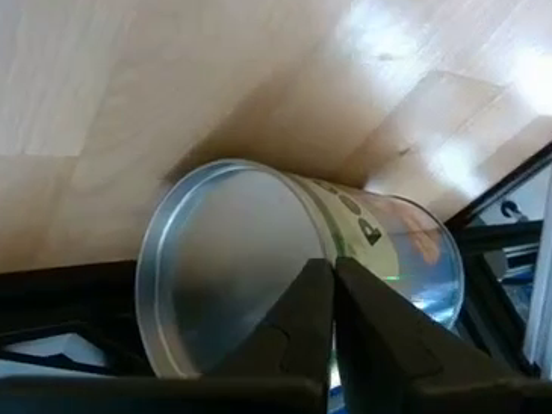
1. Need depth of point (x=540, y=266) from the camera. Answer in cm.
27.3 cm
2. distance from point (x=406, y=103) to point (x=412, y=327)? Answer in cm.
10.6 cm
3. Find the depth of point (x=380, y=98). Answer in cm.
15.3 cm
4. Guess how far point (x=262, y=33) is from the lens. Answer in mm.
109 mm
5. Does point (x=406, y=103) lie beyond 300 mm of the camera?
nope
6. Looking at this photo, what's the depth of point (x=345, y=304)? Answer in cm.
8.8 cm
